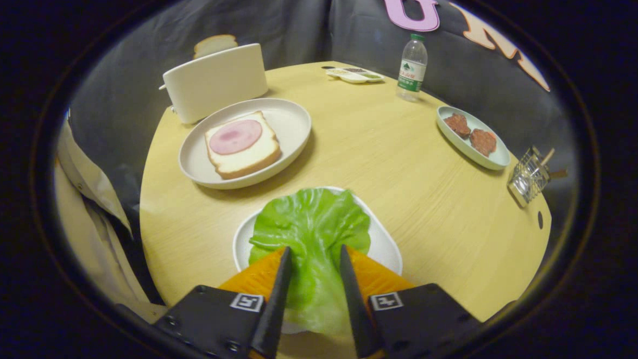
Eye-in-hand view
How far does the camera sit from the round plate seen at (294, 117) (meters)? 0.269 m
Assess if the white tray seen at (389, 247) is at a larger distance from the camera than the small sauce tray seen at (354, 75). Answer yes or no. no
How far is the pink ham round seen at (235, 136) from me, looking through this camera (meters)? 0.229 m
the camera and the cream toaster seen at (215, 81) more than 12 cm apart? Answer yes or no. yes
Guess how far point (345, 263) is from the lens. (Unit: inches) 4.5 in
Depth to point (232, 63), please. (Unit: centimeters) 24.8 cm
